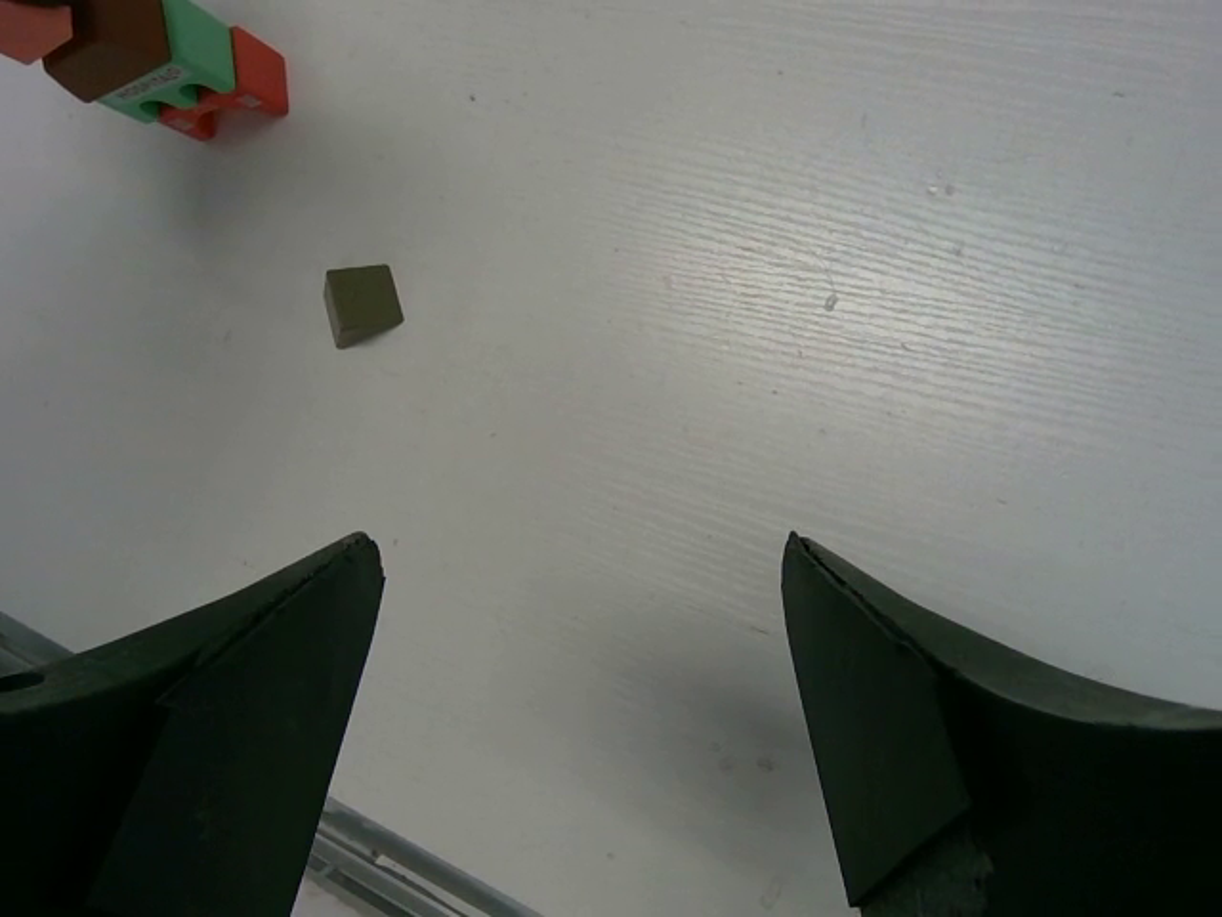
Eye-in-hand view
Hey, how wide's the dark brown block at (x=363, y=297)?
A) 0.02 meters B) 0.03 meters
B
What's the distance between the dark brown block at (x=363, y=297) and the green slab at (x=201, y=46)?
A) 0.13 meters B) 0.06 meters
A
